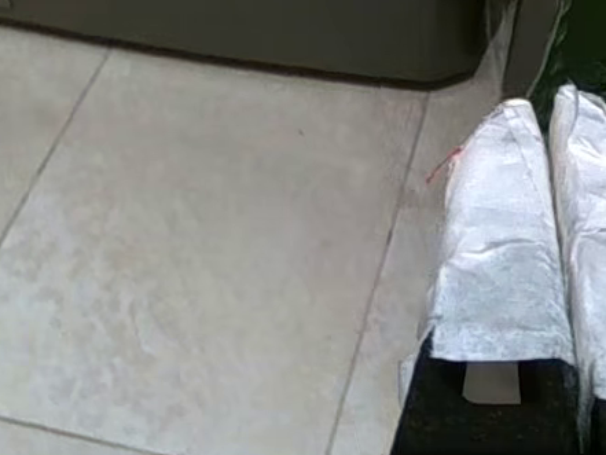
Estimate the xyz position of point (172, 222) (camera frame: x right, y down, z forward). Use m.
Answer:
(-0.114, -0.006, 0.865)

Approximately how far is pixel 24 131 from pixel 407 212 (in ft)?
1.259

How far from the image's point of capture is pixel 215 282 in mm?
831

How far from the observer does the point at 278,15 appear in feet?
2.798

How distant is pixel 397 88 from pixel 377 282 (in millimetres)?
226

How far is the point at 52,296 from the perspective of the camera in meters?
0.834

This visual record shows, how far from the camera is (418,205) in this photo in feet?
2.810

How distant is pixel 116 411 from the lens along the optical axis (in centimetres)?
77.8

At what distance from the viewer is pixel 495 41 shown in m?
0.916

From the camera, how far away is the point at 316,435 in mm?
755

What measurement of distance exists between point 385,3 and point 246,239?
254mm

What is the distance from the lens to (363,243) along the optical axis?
841 mm

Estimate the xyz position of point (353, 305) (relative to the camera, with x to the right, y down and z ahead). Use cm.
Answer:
(5.1, 7.0, 81.1)

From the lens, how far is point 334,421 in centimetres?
75.9

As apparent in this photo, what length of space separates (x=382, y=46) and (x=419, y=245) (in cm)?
19.8

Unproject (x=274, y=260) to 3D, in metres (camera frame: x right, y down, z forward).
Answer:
(-0.020, 0.029, 0.839)

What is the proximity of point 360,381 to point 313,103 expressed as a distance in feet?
0.990
